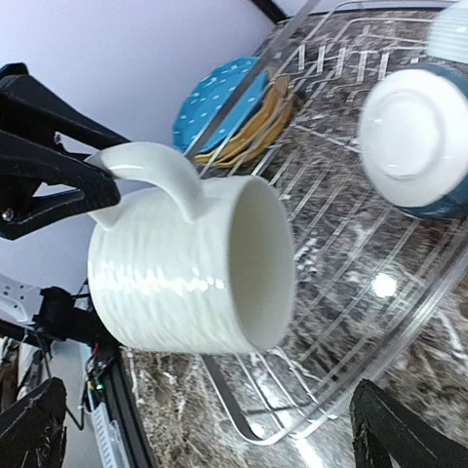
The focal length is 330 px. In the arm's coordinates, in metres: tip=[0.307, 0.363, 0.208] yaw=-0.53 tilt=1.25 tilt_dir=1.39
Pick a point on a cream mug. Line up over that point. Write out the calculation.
Cream mug: pixel (192, 272)
Spot straight below the gripper: (396, 412)
Error right in the picture: about -0.012 m
Error up in the picture: about 0.054 m
Picture right, in the arm's axes = (cos(yaw), sin(yaw)) = (cos(-0.53), sin(-0.53)) = (0.863, -0.506)
Picture up, in the arm's axes = (-sin(yaw), cos(yaw)) = (0.506, 0.863)
Move = error right * picture right + error up * picture up = -0.012 * (0.863, -0.506) + 0.054 * (0.506, 0.863) = (0.017, 0.053) m
Target = tip + move = (0.307, 0.363) + (0.017, 0.053) = (0.324, 0.416) m
Length of the move = sqrt(0.017^2 + 0.053^2) = 0.056 m
Lined up before moving (within 0.02 m)? 0.056 >= 0.02, so no
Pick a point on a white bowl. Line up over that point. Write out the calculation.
White bowl: pixel (467, 39)
Spot straight below the gripper: (396, 412)
Error right in the picture: about 0.172 m
Error up in the picture: about 0.189 m
Picture right, in the arm's axes = (cos(yaw), sin(yaw)) = (cos(-0.53), sin(-0.53)) = (0.863, -0.506)
Picture up, in the arm's axes = (-sin(yaw), cos(yaw)) = (0.506, 0.863)
Move = error right * picture right + error up * picture up = 0.172 * (0.863, -0.506) + 0.189 * (0.506, 0.863) = (0.244, 0.076) m
Target = tip + move = (0.307, 0.363) + (0.244, 0.076) = (0.551, 0.439) m
Length of the move = sqrt(0.244^2 + 0.076^2) = 0.256 m
Lined up before moving (within 0.02 m)? 0.256 >= 0.02, so no
